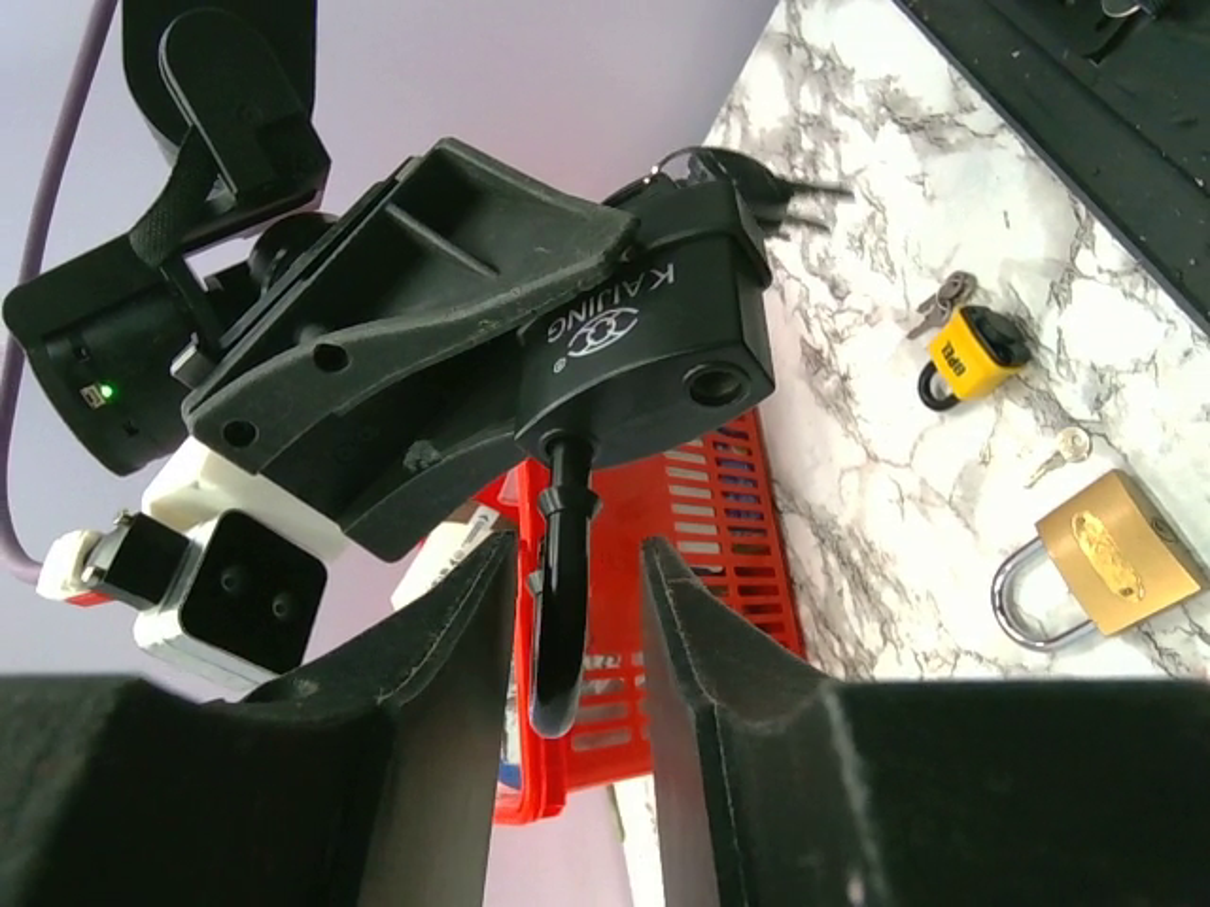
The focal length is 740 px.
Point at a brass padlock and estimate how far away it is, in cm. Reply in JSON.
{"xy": [1123, 565], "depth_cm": 34.9}
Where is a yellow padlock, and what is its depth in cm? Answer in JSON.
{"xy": [976, 350], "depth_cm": 41.8}
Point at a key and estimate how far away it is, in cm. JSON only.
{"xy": [1072, 444], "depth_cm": 39.2}
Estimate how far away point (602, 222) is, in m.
0.155
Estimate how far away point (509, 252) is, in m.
0.172
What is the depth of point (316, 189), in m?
0.257
